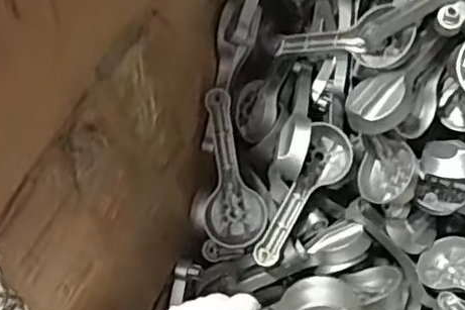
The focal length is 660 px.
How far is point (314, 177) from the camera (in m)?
0.574
